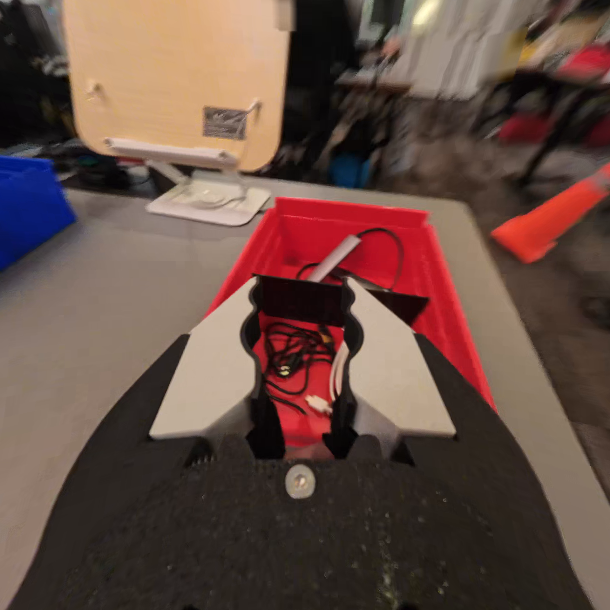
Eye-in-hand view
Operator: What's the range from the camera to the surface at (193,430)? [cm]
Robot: Around 6.2 centimeters
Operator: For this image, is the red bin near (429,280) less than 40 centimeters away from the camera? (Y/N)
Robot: Y
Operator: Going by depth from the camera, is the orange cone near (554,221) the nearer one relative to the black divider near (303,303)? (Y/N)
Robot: N
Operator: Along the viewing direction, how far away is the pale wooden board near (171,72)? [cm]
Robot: Around 38.4 centimeters
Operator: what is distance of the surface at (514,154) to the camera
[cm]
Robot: Around 299.1 centimeters
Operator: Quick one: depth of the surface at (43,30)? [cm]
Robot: Around 172.2 centimeters
